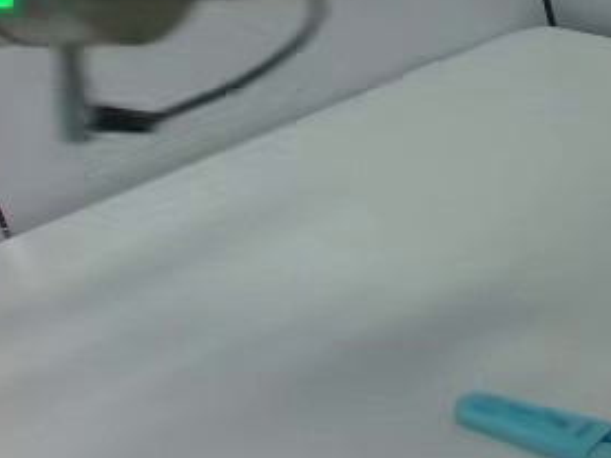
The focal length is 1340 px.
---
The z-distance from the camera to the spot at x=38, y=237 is 33.3 inches.
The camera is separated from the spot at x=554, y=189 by 26.0 inches.
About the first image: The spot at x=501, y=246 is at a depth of 24.2 inches.
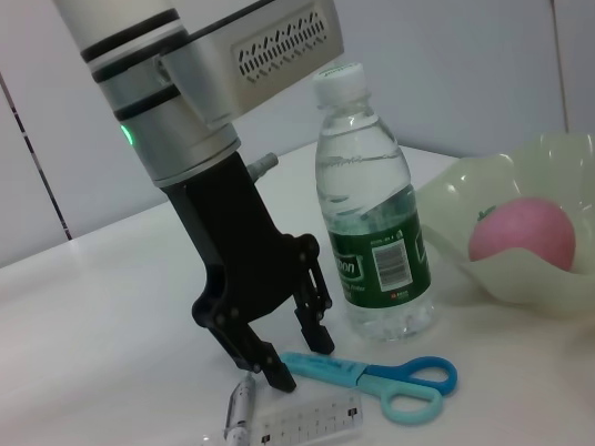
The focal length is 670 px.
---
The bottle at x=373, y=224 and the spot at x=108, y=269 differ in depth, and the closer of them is the bottle at x=373, y=224.
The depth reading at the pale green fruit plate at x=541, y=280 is 15.6 inches.
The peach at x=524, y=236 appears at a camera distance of 16.7 inches.
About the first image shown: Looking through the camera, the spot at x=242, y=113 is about 35.3 inches away.
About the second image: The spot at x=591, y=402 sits 14.0 inches from the camera.
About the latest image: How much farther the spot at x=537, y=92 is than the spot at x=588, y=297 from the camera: 7.5 inches.
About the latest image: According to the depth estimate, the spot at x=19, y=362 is 22.0 inches from the camera.
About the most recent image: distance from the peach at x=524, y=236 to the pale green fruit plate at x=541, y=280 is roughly 1.5 inches
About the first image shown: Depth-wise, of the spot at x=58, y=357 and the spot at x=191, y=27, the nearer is the spot at x=58, y=357.
